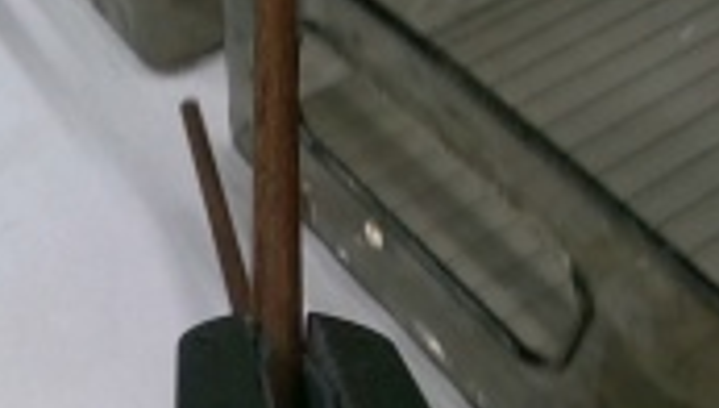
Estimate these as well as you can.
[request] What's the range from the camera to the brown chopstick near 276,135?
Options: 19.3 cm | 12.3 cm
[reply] 12.3 cm
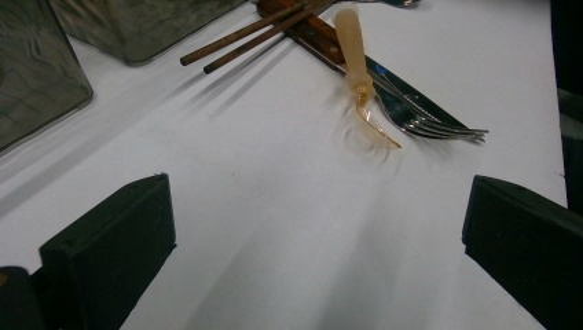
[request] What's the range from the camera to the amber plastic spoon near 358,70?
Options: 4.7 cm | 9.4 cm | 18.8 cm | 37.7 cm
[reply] 18.8 cm
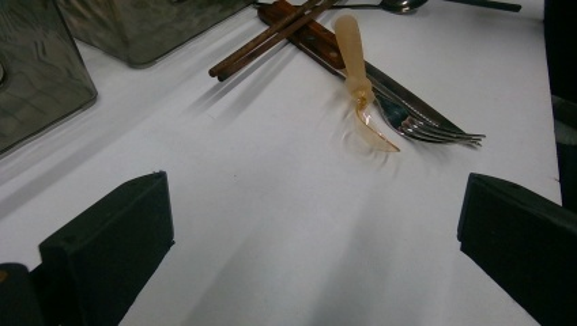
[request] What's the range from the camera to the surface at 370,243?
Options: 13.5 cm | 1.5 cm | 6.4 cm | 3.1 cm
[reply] 13.5 cm
